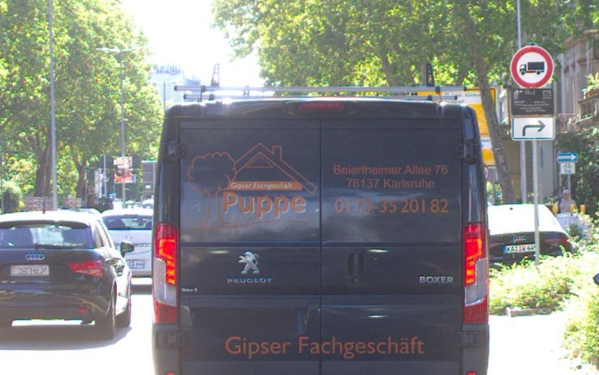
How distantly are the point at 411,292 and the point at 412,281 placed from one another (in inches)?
3.2

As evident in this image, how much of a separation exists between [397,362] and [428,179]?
1064 mm

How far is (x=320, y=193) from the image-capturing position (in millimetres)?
12719

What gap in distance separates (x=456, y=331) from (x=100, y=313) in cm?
1175

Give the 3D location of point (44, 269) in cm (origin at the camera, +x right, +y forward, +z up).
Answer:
(-278, 2416, -89)

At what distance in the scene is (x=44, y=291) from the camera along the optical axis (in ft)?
79.3

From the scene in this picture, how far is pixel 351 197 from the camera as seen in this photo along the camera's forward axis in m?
12.7

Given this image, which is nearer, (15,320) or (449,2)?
(15,320)

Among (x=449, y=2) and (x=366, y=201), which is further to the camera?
(x=449, y=2)

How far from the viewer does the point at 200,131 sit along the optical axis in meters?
12.7

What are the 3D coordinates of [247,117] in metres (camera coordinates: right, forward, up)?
(-0.30, 12.76, 0.40)

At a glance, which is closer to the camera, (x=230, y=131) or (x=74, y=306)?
(x=230, y=131)

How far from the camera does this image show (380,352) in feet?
41.7

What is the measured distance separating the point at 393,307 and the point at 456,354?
0.46m

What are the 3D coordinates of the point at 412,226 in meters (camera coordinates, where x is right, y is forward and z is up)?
(0.65, 12.75, -0.23)

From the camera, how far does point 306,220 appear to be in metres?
12.8

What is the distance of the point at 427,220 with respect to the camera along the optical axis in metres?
12.7

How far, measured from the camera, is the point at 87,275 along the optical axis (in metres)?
24.2

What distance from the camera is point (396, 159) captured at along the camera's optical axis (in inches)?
501

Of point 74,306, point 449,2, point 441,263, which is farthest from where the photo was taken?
point 449,2

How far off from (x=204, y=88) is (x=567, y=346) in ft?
31.9

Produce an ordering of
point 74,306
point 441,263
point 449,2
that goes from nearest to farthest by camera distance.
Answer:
1. point 441,263
2. point 74,306
3. point 449,2

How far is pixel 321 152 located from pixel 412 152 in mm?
523
